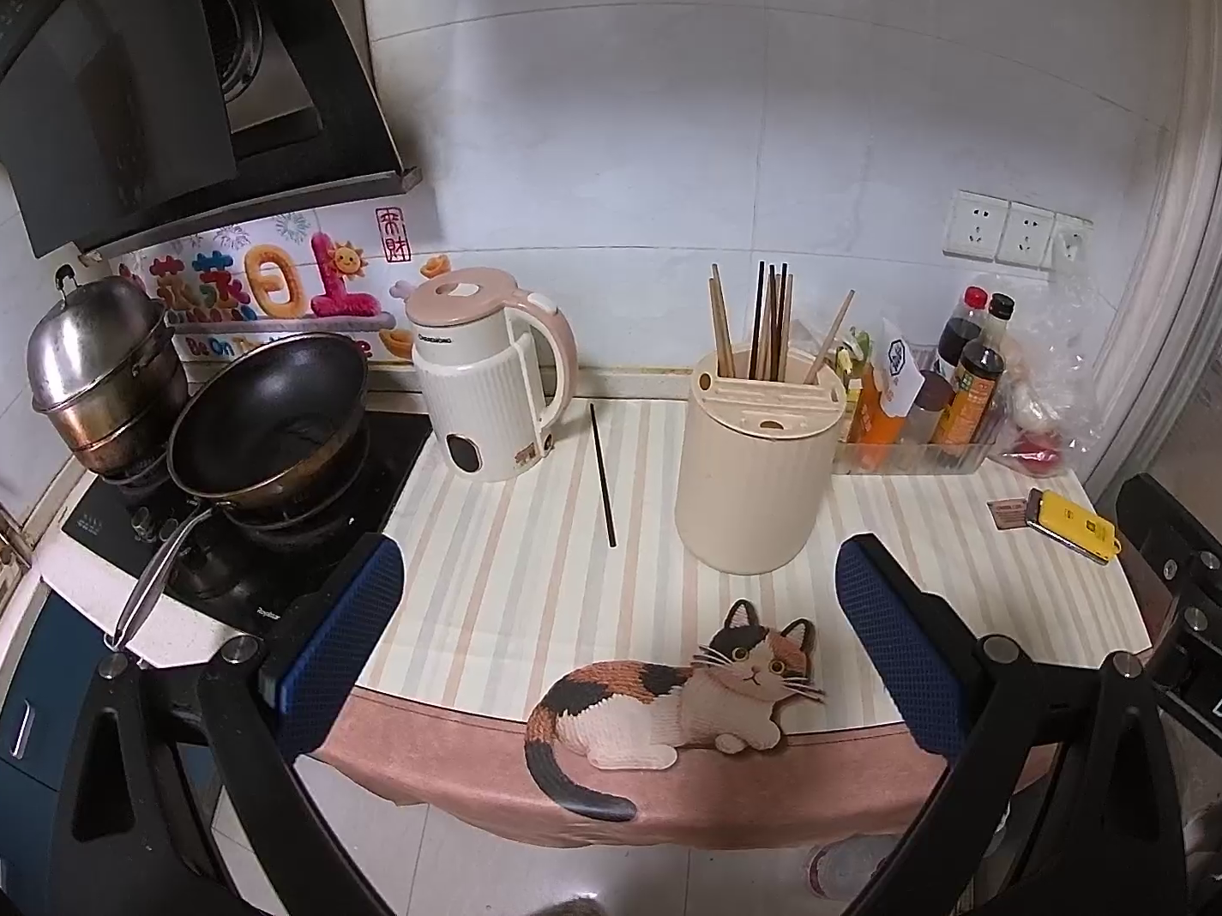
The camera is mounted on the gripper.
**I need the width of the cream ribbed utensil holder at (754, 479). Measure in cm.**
about 15.2 cm

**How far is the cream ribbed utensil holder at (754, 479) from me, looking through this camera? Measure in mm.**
about 457 mm

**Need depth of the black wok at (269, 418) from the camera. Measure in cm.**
about 64.3 cm

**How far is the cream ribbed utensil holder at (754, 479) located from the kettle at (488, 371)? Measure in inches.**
about 12.4 in

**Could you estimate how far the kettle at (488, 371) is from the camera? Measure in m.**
about 0.587 m

